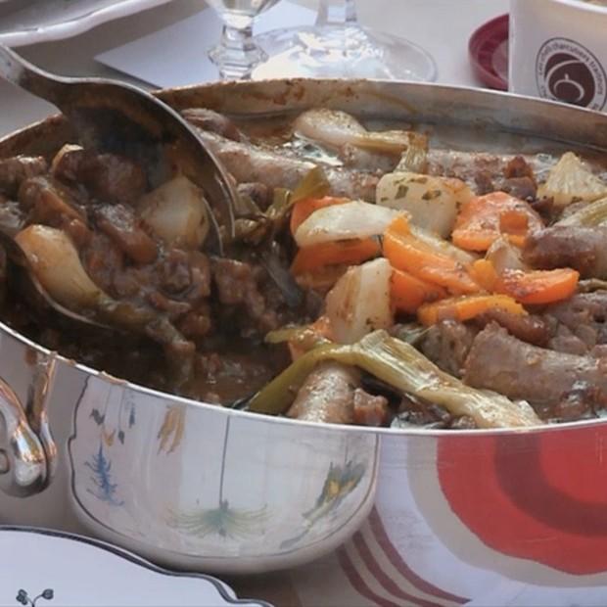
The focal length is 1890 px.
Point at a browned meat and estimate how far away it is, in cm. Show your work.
Pixel: (285, 169)
Endpoints: (203, 138), (373, 191)
Size in pixels = sqrt((373 - 203)**2 + (191 - 138)**2) = 178 px
Actual size ~ 8.3 cm
Distance = focal length * actual size / size in pixels = 1890 * 8.3 / 178 = 88.1 cm
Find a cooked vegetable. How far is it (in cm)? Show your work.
Pixel: (401, 378)
Endpoints: (290, 366), (540, 421)
Size in pixels = sqrt((540 - 290)**2 + (421 - 366)**2) = 256 px
Actual size ~ 10.2 cm
Distance = focal length * actual size / size in pixels = 1890 * 10.2 / 256 = 75.3 cm
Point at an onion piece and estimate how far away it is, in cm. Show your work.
Pixel: (344, 223)
Endpoints: (295, 233), (399, 211)
Size in pixels = sqrt((399 - 295)**2 + (233 - 211)**2) = 106 px
Actual size ~ 4.6 cm
Distance = focal length * actual size / size in pixels = 1890 * 4.6 / 106 = 82.0 cm
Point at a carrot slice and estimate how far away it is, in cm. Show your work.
Pixel: (466, 307)
Endpoints: (417, 313), (519, 303)
Size in pixels = sqrt((519 - 417)**2 + (313 - 303)**2) = 102 px
Actual size ~ 4.2 cm
Distance = focal length * actual size / size in pixels = 1890 * 4.2 / 102 = 77.8 cm
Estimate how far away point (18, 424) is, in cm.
71.1
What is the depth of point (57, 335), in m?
0.787
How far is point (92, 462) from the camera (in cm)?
71.8
